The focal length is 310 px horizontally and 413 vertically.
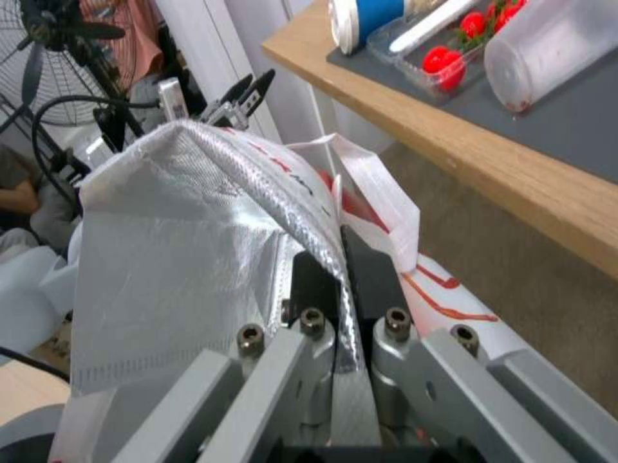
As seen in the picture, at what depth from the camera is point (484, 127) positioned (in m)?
0.283

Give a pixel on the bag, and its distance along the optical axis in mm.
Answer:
[193, 244], 178 mm

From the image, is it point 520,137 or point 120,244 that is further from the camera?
point 520,137

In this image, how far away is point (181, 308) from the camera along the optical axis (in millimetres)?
178

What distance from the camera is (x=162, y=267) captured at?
0.174 metres

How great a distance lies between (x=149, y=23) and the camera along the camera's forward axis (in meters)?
1.758

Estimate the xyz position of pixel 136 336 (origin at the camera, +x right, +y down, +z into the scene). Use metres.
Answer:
(-0.093, 0.042, 0.169)

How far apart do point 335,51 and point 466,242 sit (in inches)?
30.24

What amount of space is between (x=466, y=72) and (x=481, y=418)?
0.329m

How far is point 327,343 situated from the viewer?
0.311ft

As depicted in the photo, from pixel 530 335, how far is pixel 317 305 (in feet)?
3.161

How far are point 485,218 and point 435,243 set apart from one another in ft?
0.587

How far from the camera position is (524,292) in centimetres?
89.8

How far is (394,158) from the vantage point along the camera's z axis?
1477mm

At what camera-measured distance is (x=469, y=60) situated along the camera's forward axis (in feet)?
1.053

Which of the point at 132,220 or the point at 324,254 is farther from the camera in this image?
the point at 132,220

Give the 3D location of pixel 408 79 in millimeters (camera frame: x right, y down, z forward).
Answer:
(127, -146, 390)

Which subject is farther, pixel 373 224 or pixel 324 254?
pixel 373 224
